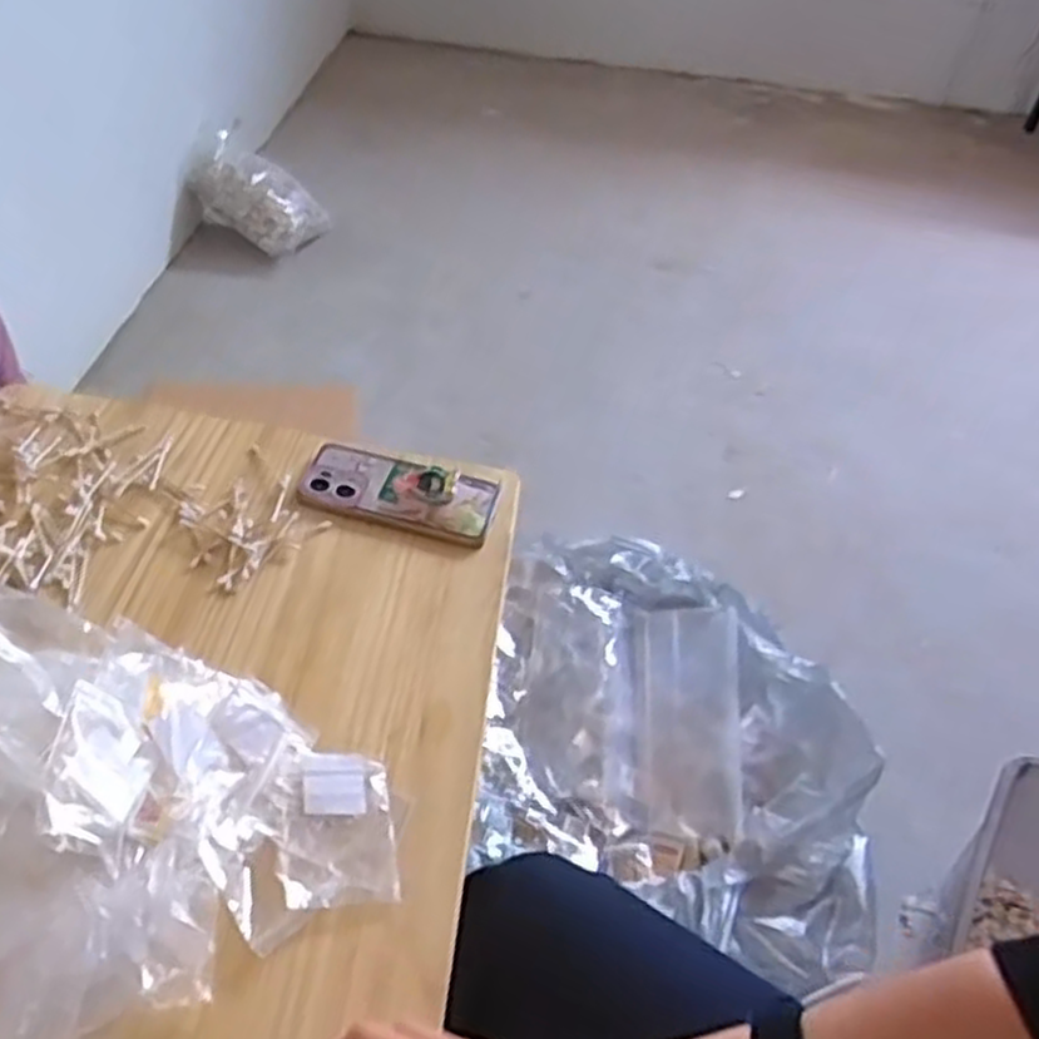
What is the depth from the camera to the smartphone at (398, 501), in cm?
80.2
